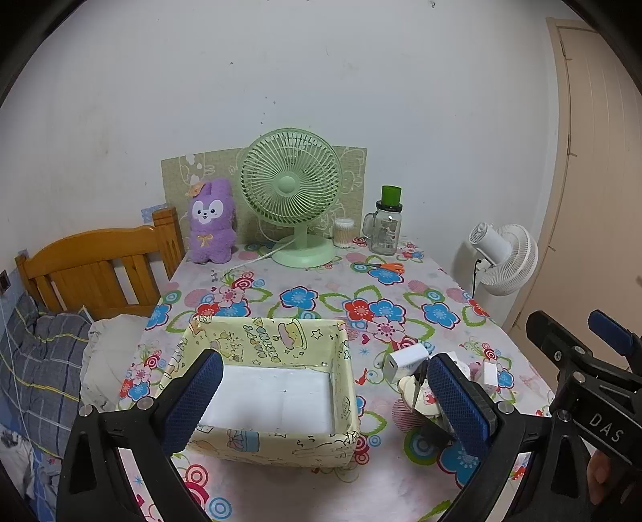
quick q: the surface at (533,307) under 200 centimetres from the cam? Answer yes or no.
Yes
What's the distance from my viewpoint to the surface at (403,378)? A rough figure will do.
0.32 metres
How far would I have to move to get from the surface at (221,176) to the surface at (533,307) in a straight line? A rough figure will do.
1.56 metres
